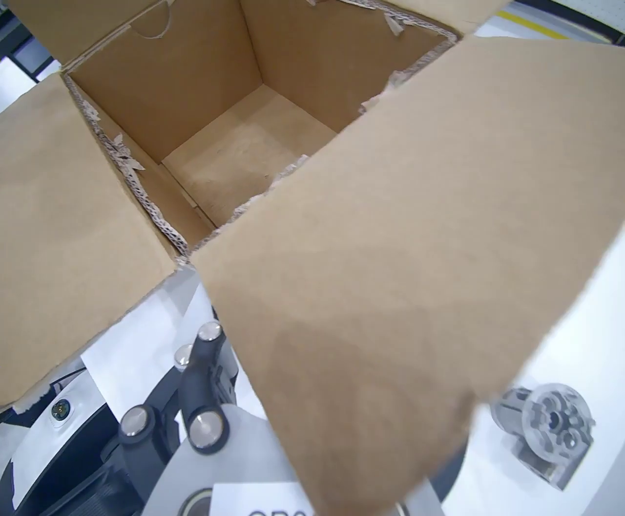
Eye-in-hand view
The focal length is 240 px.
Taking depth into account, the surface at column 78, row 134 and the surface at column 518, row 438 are 46.0 cm apart.
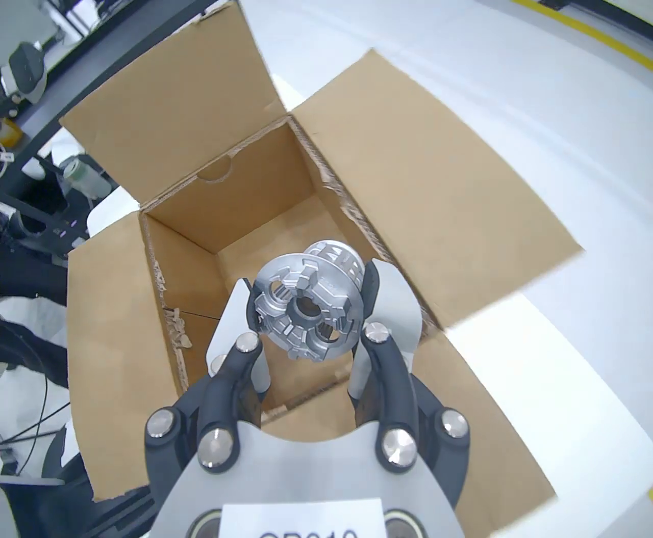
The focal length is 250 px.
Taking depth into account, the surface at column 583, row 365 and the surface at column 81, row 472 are 116.0 cm apart.
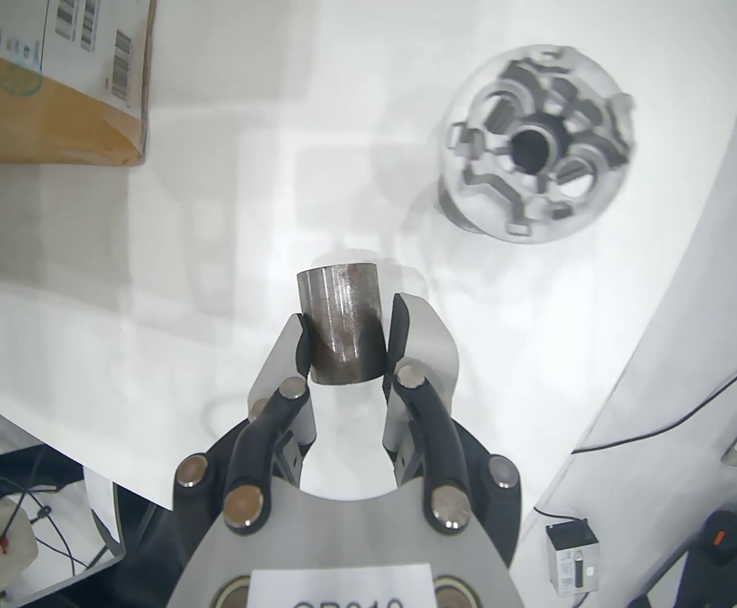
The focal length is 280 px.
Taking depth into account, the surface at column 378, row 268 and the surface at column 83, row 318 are 22.1 cm apart.
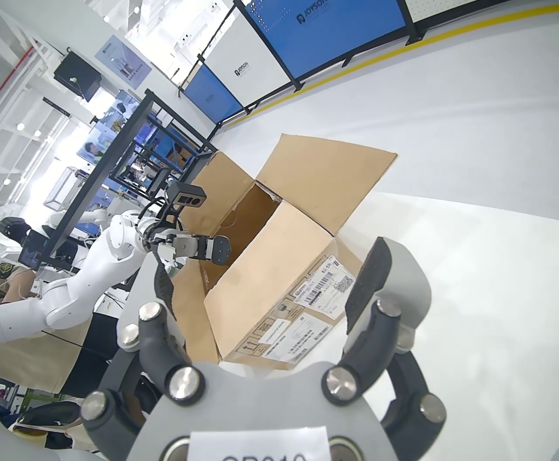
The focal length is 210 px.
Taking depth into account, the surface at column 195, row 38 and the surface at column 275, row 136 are 274.7 cm apart.
